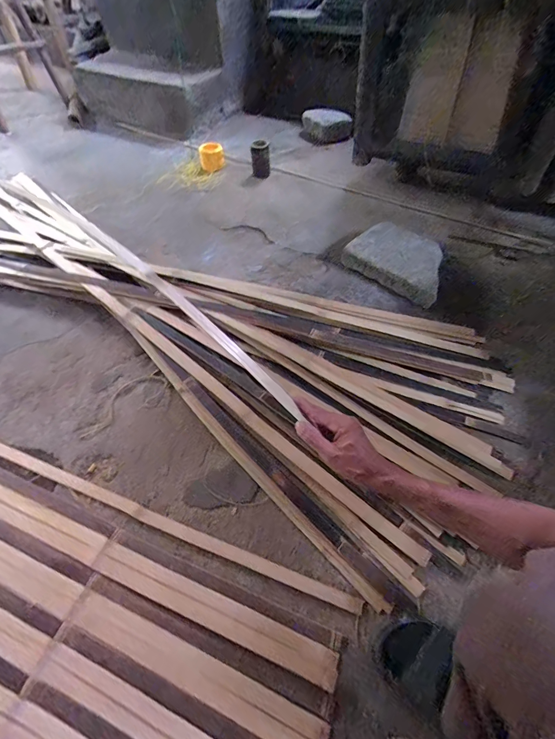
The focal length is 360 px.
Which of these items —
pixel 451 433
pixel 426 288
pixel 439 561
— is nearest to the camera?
pixel 439 561

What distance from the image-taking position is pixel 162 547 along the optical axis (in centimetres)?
62.6

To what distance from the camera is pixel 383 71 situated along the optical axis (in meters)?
1.12

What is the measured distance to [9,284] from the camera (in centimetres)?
102.4

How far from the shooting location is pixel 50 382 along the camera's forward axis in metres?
0.85

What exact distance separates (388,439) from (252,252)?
718 millimetres

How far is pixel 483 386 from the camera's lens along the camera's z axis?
0.80 m

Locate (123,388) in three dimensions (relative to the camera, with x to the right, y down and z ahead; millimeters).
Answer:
(-357, 44, 834)

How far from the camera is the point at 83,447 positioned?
0.75m

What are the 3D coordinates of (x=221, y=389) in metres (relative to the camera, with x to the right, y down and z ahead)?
(-0.122, 0.044, 0.780)

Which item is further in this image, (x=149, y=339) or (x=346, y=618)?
(x=149, y=339)

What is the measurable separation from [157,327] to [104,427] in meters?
0.26

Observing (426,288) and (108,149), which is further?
(108,149)

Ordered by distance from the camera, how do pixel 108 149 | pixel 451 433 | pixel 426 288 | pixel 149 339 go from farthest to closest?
pixel 108 149 > pixel 426 288 > pixel 149 339 > pixel 451 433

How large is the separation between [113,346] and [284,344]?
431mm

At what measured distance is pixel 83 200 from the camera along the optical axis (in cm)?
136.1

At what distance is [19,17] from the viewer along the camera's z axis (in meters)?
1.73

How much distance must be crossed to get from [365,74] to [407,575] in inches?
57.00

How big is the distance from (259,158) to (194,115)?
0.49 m

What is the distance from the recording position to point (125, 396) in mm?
821

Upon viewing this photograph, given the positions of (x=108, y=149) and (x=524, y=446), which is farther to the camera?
(x=108, y=149)

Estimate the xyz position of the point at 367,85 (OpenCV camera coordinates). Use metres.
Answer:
(0.302, -0.952, 1.203)

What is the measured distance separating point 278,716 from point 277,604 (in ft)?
0.42
